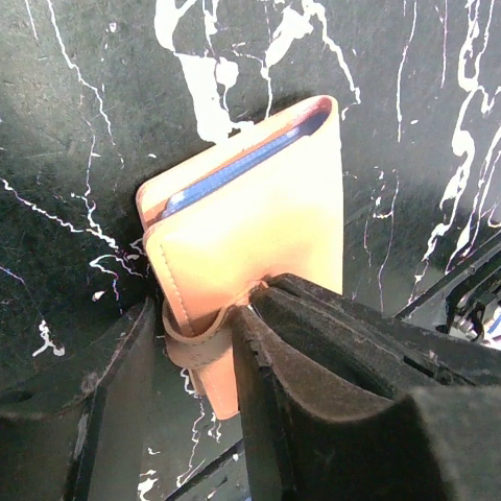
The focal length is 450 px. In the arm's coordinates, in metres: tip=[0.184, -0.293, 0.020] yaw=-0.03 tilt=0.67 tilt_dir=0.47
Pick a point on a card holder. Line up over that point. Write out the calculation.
Card holder: at (258, 229)
Going straight down, the gripper lands at: (189, 308)
Error right in the picture: about 0.020 m
Error up in the picture: about 0.027 m
Picture right, in the arm's axes = (cos(yaw), sin(yaw)) = (cos(-0.03), sin(-0.03)) = (1.000, -0.030)
Picture up, in the arm's axes = (-sin(yaw), cos(yaw)) = (0.030, 1.000)
Move = error right * picture right + error up * picture up = 0.020 * (1.000, -0.030) + 0.027 * (0.030, 1.000) = (0.021, 0.026) m
Goal = tip + move = (0.184, -0.293) + (0.021, 0.026) = (0.205, -0.267) m
Distance to move = sqrt(0.021^2 + 0.026^2) = 0.033 m
Lined up before moving (within 0.02 m)? 0.033 >= 0.02, so no
